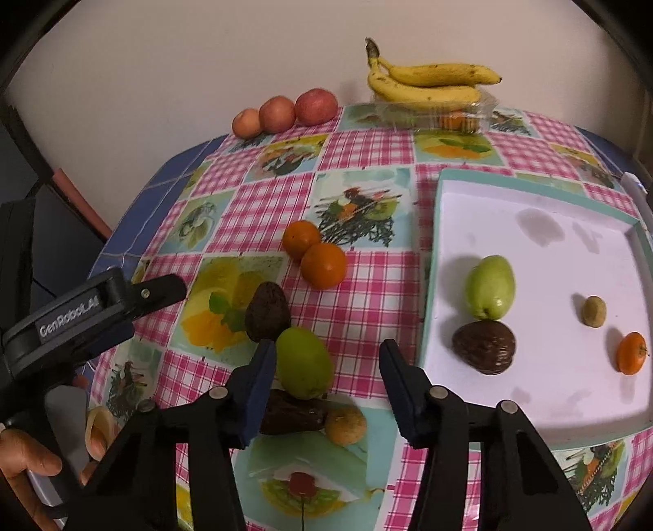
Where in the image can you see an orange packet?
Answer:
Not in this picture
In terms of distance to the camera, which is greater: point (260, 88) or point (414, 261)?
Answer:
point (260, 88)
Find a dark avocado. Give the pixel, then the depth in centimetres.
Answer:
(267, 313), 19 centimeters
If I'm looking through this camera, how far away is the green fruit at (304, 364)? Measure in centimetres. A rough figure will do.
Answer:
15
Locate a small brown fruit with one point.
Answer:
(345, 425)
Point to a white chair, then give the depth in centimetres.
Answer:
Not in the image
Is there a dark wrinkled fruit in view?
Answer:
Yes
